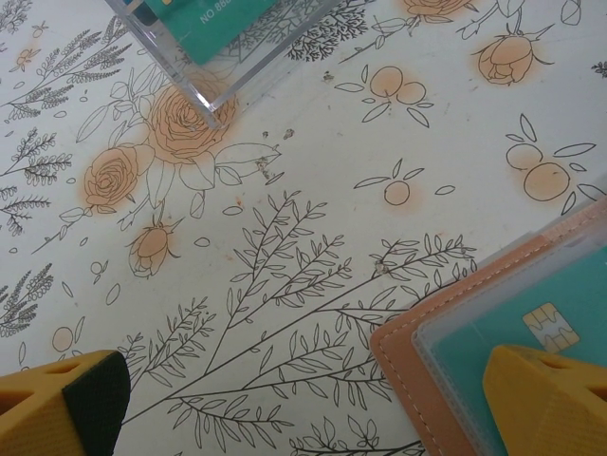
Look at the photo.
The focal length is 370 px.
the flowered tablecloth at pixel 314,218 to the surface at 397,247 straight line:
2.9 centimetres.
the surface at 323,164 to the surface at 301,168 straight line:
0.8 centimetres.
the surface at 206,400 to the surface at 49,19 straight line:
20.5 centimetres.
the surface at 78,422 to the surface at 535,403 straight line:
9.4 centimetres.
